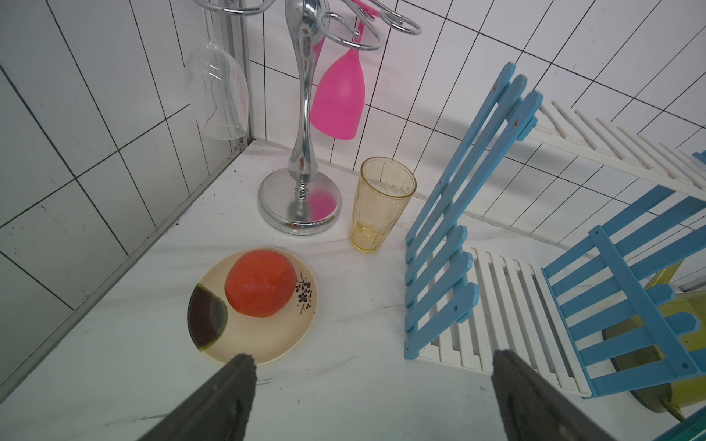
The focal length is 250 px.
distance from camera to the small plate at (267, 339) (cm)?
roughly 30.2 centimetres
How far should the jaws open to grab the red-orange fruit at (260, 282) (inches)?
roughly 3.0 inches
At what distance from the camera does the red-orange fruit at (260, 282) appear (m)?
roughly 0.281 metres
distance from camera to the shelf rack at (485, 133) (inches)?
roughly 10.8 inches
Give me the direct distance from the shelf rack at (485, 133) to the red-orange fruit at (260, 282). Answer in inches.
roughly 11.7 inches
